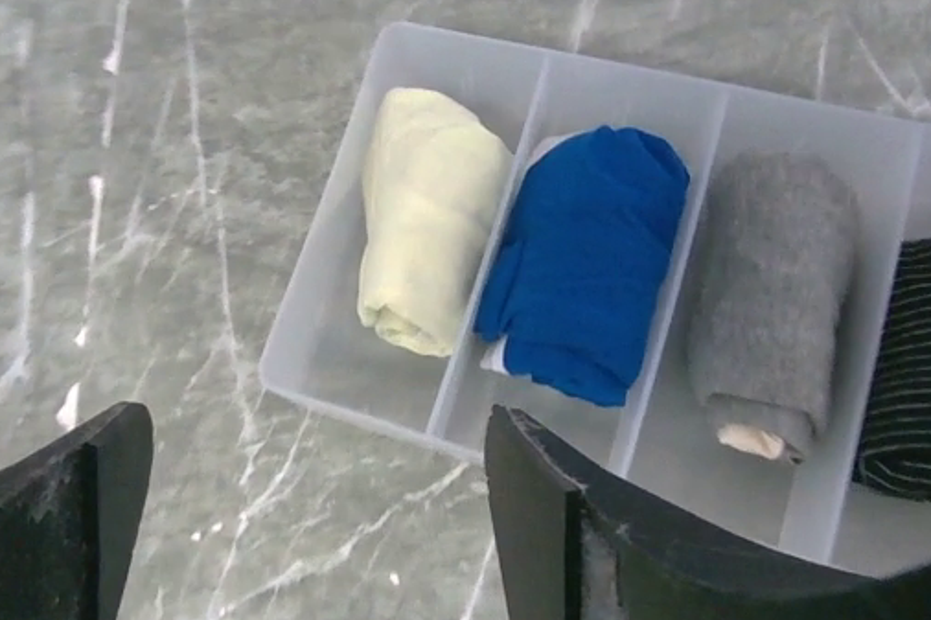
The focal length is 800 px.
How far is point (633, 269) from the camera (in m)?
0.311
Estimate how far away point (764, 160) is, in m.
0.321
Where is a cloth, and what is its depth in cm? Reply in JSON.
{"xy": [435, 172], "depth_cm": 33.3}
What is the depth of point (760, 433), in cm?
29.8
